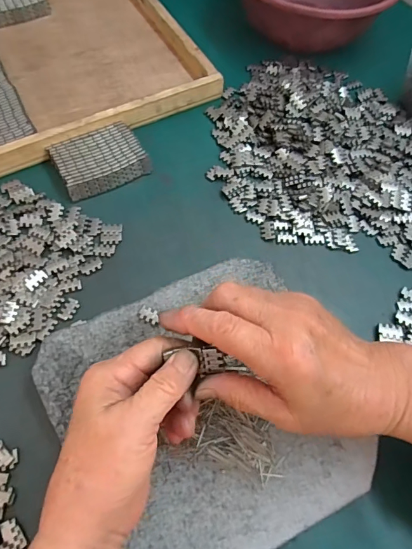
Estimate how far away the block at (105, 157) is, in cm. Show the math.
Endpoints: (59, 177), (143, 148)
True size ≈ 9.2 cm
Size in the image = √((143 - 59)² + (177 - 148)²) = 89 px
Focal length ≈ 420 px
Depth = focal length · true size / size in the image = 420 · 9.2 / 89 = 43.4 cm
